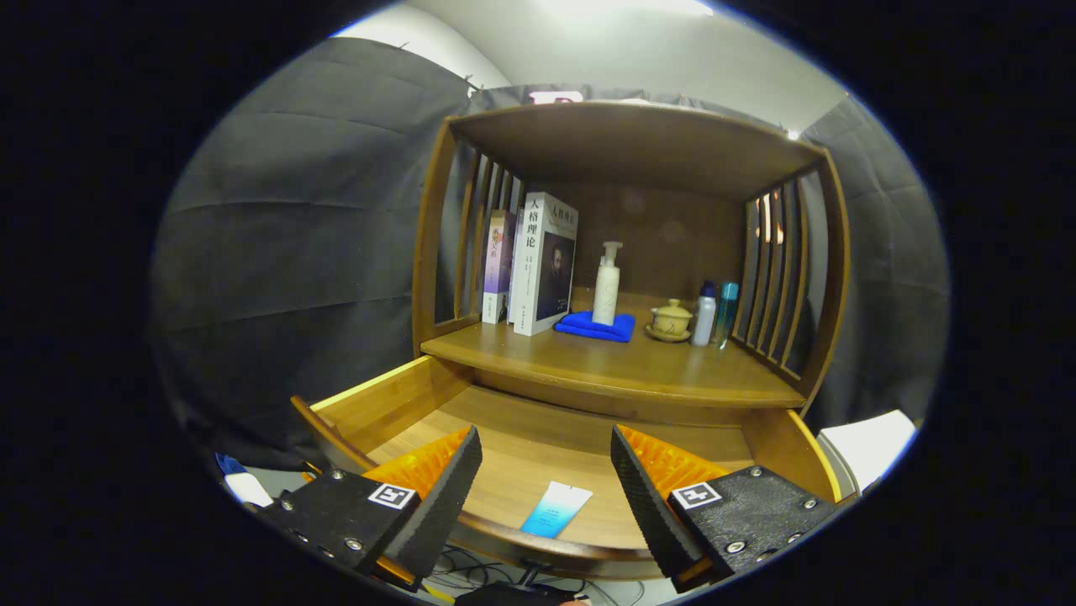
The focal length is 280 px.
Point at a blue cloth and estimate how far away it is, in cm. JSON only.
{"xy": [577, 322], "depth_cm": 47.3}
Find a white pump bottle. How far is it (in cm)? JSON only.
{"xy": [607, 284], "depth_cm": 48.7}
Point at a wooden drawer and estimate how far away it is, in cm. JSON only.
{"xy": [427, 398], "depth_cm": 33.2}
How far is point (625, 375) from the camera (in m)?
0.293
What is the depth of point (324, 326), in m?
0.627
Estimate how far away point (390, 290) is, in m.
0.830
